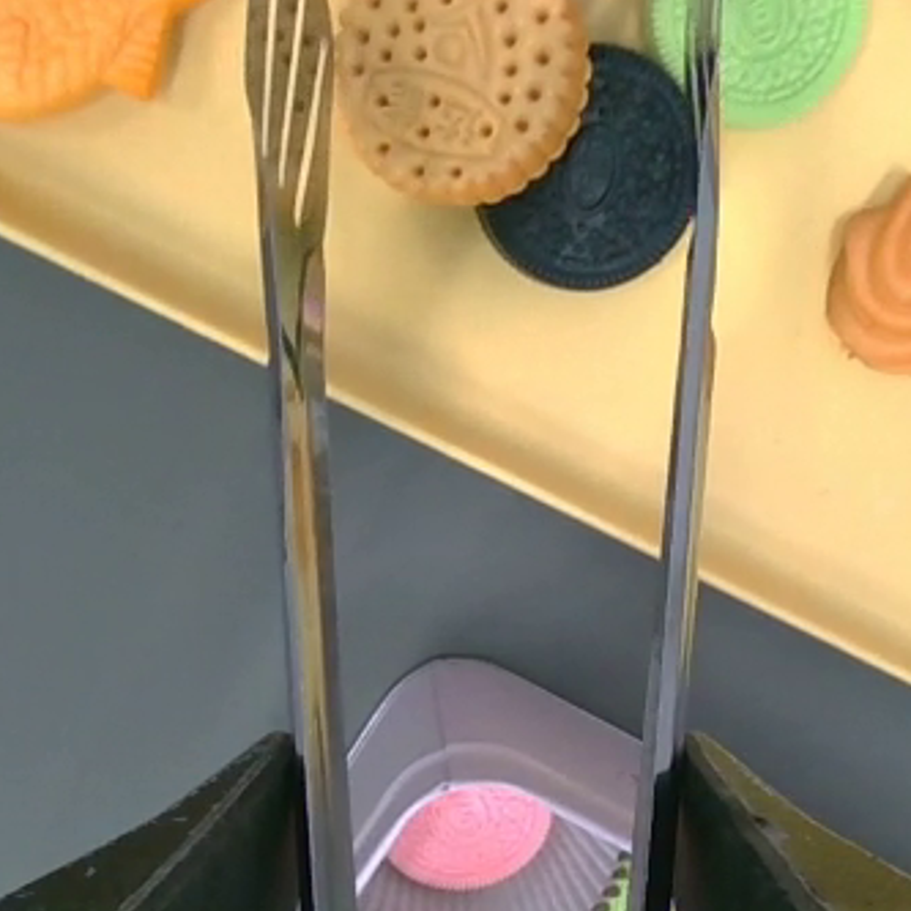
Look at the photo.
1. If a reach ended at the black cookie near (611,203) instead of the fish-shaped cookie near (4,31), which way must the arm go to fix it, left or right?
Left
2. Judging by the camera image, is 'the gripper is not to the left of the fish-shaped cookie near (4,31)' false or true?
True
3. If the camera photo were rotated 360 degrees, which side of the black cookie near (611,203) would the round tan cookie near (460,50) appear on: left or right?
Left
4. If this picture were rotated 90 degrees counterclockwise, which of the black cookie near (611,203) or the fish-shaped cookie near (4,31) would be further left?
The fish-shaped cookie
